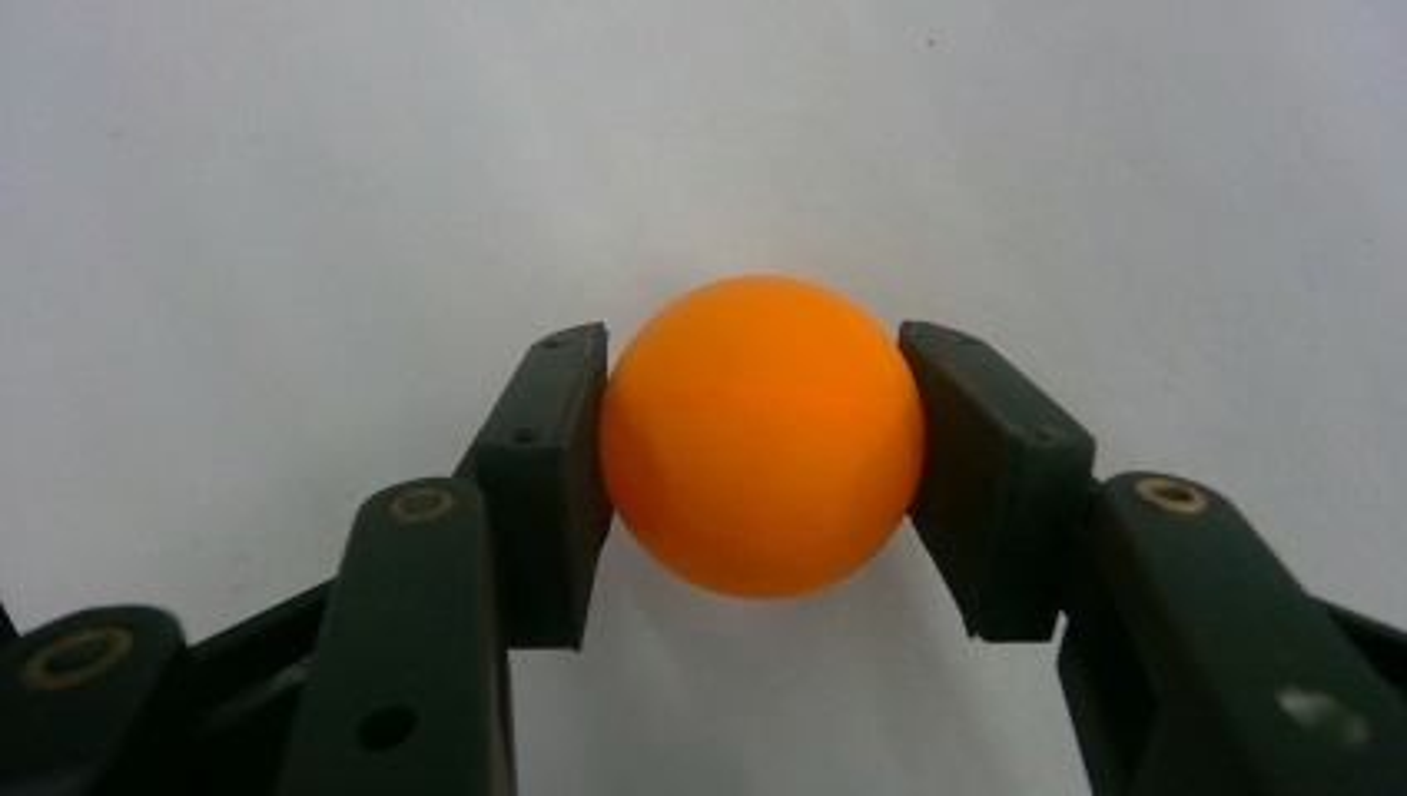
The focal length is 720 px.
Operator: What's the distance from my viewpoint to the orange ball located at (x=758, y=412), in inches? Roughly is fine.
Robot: About 3 inches from the camera.
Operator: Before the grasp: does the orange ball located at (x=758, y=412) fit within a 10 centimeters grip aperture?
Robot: yep
